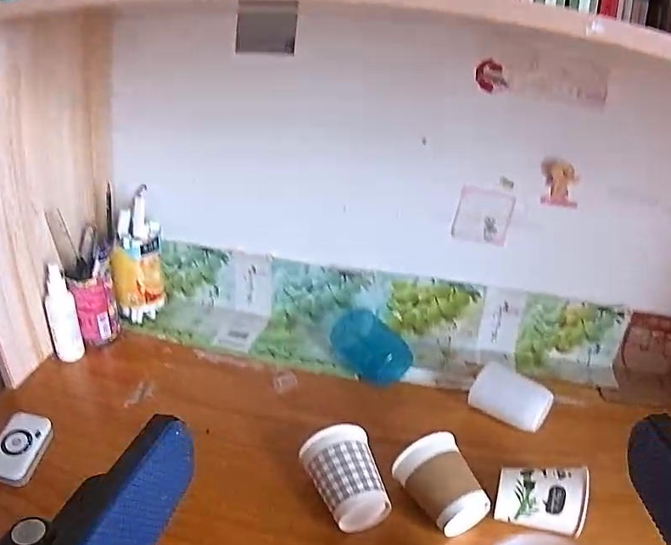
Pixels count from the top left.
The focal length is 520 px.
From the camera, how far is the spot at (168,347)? 69.3 cm.
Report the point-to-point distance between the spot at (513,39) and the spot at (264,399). 52.6 cm.
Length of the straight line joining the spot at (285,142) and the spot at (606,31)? 45.9 cm.
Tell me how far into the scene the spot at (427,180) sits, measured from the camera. 64.7 cm.
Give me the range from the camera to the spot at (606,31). 27.4 cm.
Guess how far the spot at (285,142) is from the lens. 66.8 cm.
